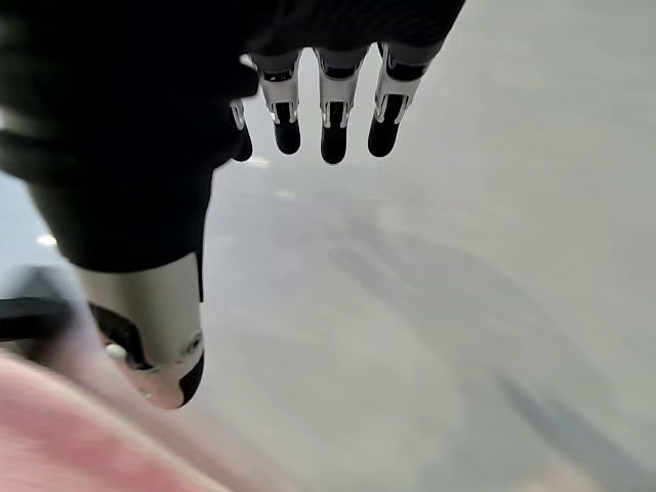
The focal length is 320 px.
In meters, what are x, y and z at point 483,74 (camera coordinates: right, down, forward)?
(0.140, -0.153, 0.266)

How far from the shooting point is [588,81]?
243 millimetres

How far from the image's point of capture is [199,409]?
0.822ft

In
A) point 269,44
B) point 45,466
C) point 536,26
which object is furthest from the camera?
point 536,26

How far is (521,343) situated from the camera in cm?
21.2

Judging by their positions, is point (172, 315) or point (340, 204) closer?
point (172, 315)

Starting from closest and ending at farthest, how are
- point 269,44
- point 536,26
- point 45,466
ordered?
1. point 269,44
2. point 45,466
3. point 536,26

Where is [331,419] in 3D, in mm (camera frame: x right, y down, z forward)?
(14, 111, 228)

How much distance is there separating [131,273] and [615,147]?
309 mm

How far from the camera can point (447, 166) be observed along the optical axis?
25.3 cm

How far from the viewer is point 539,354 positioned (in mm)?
208

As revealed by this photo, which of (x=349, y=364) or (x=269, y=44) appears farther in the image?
(x=349, y=364)

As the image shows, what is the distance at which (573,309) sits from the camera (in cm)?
21.0

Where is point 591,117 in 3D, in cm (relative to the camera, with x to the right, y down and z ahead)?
(20.5, -10.5, 23.6)

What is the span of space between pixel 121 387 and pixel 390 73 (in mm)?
294

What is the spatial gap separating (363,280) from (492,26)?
0.245 metres

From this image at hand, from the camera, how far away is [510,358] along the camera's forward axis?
211 millimetres

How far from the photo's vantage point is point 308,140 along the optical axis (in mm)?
291

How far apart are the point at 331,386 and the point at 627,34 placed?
35.4cm

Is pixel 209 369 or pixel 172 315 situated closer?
pixel 172 315

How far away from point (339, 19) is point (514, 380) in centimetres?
22.6

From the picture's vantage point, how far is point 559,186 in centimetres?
23.0

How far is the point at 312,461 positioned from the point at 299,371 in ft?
0.194
